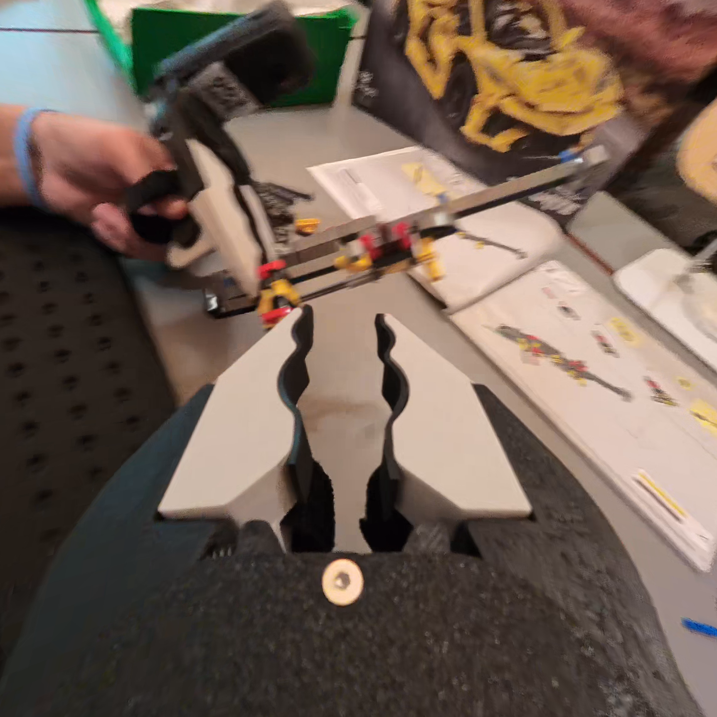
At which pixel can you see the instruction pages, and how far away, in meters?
(597, 384), 0.323 meters

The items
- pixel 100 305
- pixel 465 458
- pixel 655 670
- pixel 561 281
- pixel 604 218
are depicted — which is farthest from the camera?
pixel 604 218

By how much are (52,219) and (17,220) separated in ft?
0.07

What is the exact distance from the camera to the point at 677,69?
1.062ft

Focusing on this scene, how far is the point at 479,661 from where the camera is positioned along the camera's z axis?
0.04 metres

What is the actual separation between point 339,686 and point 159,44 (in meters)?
0.52

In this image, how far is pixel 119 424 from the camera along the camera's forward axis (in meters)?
0.20

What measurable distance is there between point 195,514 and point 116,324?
22.7 centimetres

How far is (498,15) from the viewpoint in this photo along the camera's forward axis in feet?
1.21

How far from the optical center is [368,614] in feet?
0.15

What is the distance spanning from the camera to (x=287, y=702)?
4.0 centimetres

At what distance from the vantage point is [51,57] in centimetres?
41.6

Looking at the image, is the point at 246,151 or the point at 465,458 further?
the point at 246,151

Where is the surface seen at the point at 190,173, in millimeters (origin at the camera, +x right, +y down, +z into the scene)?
(-94, -103, 182)

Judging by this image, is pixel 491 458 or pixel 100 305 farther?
pixel 100 305

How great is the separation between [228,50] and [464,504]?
280 mm

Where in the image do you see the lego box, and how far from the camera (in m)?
[489, 65], 0.399 m

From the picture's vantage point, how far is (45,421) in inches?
7.51

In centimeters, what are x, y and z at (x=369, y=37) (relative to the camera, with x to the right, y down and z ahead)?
(1.5, -44.2, 45.3)
